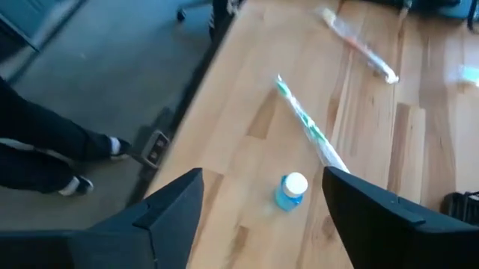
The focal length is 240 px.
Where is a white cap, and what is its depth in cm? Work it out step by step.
Position in the image: (295, 187)
Edge pixels: (289, 196), (300, 174)
Span in pixels = √((300 - 289)² + (196 - 174)²) = 25 px
Actual span ≈ 2.5 cm
Distance from the camera = focal length · actual span / span in pixels = 240 · 2.5 / 25 = 24.0 cm
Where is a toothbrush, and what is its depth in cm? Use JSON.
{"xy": [330, 158], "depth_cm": 34.7}
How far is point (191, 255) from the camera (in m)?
0.306
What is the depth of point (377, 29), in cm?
45.1
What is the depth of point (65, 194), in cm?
112.0
